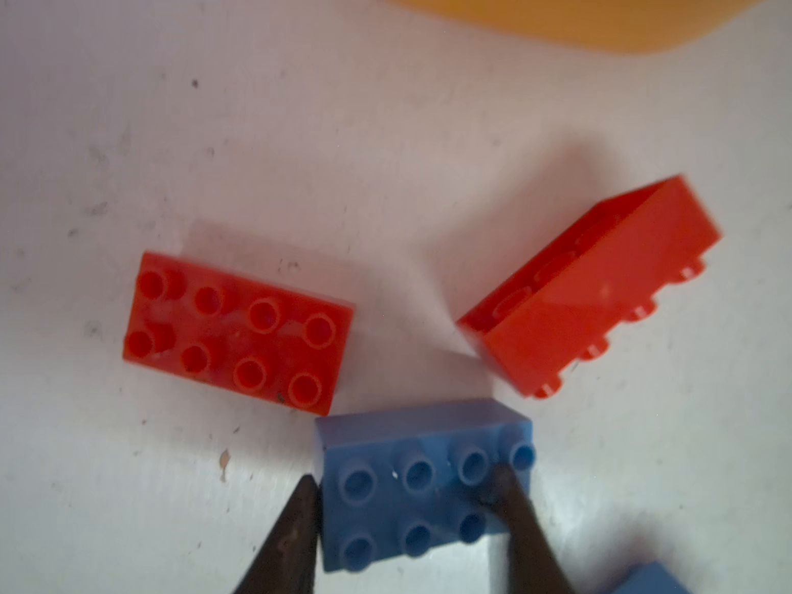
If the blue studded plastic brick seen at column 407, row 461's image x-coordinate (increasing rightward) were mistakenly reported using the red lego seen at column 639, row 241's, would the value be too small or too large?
Too large.

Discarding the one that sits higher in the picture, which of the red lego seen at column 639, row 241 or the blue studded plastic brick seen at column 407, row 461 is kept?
The blue studded plastic brick.

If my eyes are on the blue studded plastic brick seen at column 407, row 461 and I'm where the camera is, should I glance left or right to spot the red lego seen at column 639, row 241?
Right.

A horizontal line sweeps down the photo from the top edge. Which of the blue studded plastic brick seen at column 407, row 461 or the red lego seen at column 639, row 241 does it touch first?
The red lego.

